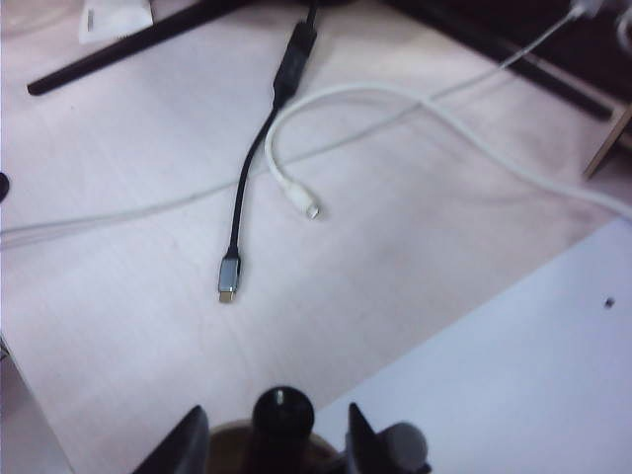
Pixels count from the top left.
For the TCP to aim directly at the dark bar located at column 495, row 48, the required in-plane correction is 15.2 cm right and 1.5 cm up.
